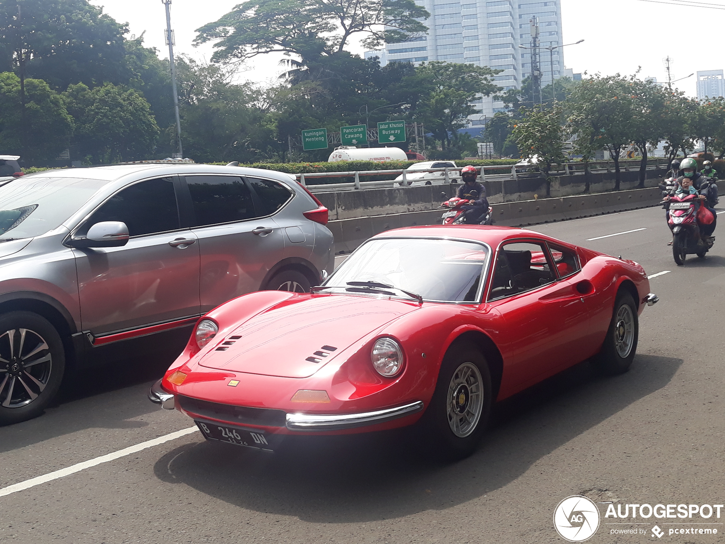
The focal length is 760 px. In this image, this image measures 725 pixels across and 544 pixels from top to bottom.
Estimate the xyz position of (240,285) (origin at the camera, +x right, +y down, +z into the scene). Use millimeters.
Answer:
(-1098, 124, 6812)

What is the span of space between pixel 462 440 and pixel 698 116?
51251 mm

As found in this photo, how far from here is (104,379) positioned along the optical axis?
255 inches

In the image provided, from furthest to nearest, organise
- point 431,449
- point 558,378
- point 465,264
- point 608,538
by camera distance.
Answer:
point 558,378, point 465,264, point 431,449, point 608,538

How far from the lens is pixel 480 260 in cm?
504

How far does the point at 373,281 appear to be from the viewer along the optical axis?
5.01 meters

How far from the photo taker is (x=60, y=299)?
5492 mm

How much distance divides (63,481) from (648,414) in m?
3.67

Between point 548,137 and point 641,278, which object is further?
point 548,137

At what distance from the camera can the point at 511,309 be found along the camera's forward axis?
15.8ft

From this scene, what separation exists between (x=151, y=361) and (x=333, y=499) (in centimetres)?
388

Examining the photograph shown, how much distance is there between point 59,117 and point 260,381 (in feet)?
192

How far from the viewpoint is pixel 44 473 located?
430 centimetres

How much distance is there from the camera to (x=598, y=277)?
5.79 metres

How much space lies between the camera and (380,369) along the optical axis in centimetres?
390

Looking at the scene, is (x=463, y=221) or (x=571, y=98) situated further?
(x=571, y=98)

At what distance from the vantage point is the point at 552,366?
512 centimetres

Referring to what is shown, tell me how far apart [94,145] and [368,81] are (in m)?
27.6

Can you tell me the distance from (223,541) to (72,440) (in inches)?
78.3

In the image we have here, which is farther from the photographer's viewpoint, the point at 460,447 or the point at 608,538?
the point at 460,447

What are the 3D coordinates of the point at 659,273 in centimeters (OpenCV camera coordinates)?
(460, 2, 1170)

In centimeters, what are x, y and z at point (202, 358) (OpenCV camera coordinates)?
(-92, 50, 437)

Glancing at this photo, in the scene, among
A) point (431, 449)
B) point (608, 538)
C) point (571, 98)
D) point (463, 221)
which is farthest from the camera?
point (571, 98)
